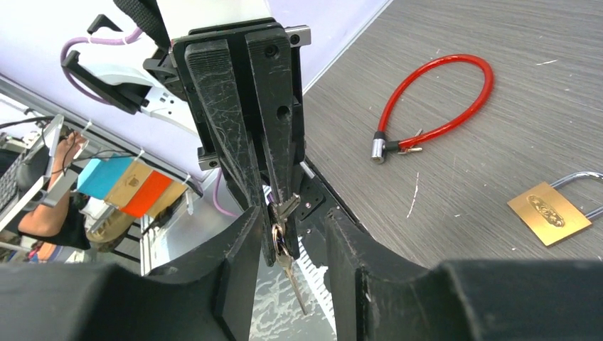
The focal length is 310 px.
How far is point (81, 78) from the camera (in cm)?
42.7
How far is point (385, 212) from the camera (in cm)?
50.9
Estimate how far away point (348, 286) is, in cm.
7.7
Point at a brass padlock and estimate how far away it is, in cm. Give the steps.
Location: (555, 220)
Edges: (552, 183), (578, 232)
Size in the image = √((578 − 552)² + (232 − 183)²) = 55 px
Real size ≈ 6.0 cm
Distance from the camera = focal length × real size / size in the image = 310 × 6.0 / 55 = 33.8 cm
